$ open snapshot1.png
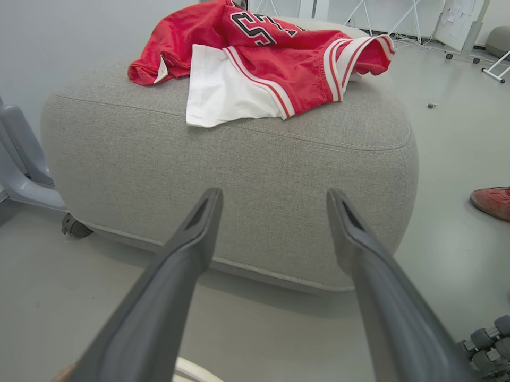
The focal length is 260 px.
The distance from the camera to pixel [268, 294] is 492mm.
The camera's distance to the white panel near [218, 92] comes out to 323mm.
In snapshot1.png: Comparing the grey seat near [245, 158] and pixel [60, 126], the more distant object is pixel [60, 126].
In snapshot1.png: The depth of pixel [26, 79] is 552mm.
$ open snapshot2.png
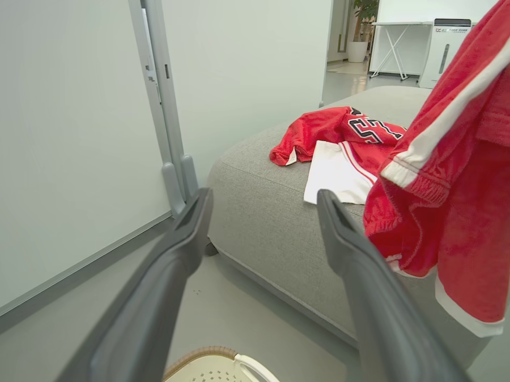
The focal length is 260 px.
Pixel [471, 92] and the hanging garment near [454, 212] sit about 110mm from each other.
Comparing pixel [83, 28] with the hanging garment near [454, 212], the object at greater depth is pixel [83, 28].
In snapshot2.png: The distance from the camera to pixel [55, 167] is 542mm.
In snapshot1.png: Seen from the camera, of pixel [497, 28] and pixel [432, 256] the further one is pixel [497, 28].
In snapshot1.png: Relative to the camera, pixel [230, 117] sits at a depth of 301mm.
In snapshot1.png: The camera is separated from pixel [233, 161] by 305mm.
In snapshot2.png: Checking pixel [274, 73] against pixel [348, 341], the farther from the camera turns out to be pixel [274, 73].
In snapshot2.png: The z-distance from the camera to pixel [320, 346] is 539mm.
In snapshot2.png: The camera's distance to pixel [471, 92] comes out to 146mm.
